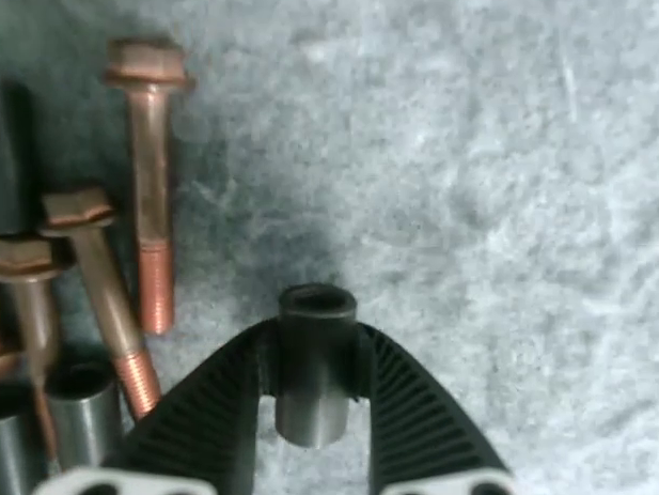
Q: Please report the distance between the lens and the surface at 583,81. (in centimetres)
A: It's about 11.0 centimetres away.
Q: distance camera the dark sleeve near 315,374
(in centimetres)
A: Somewhere near 10.9 centimetres.
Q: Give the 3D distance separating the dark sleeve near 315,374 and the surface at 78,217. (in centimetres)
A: They're about 6.7 centimetres apart.
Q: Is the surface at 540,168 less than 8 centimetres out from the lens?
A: No.
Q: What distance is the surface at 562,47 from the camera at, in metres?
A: The camera is 0.108 metres from the surface at 562,47.
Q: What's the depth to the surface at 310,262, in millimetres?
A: Roughly 129 millimetres from the viewpoint.
